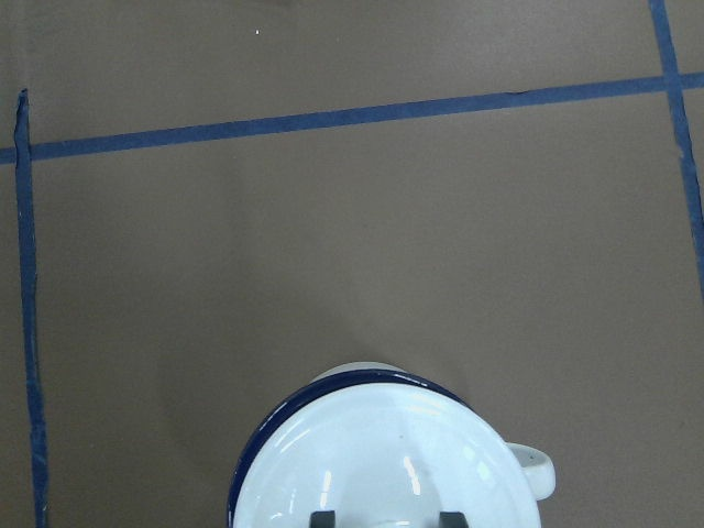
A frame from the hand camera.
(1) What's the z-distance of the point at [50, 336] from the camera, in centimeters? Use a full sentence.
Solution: Relative to the camera, the point at [50, 336] sits at a depth of 30.0 centimeters.
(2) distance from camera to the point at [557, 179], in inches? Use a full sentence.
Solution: The range from the camera to the point at [557, 179] is 12.2 inches.
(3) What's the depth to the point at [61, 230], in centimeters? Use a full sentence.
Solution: The point at [61, 230] is at a depth of 30.6 centimeters.
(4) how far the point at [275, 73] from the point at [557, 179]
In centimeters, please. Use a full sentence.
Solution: As the crow flies, the point at [275, 73] to the point at [557, 179] is 18.4 centimeters.
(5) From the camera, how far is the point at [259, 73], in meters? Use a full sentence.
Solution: From the lens, the point at [259, 73] is about 0.315 meters away.
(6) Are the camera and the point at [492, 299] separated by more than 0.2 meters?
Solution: Yes
